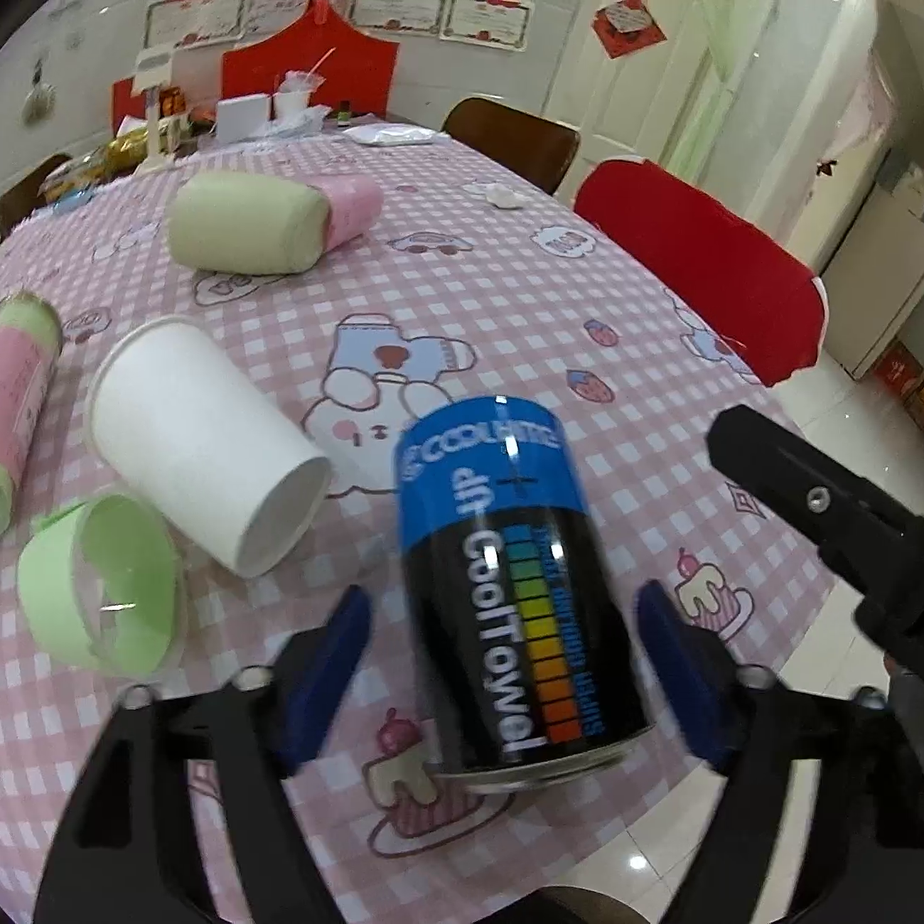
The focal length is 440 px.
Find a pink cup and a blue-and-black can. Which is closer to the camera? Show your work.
Pink cup: at (352, 207), depth ≈ 26.9 cm
Blue-and-black can: at (512, 591), depth ≈ 10.6 cm
Compare the depths: 10.6 < 26.9
Closer: blue-and-black can
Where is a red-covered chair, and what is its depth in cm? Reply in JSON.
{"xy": [704, 264], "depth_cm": 52.5}
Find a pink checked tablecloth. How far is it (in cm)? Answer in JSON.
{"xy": [569, 299], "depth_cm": 32.2}
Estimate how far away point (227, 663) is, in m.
0.12
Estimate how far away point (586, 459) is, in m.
0.23
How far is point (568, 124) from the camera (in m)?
1.72
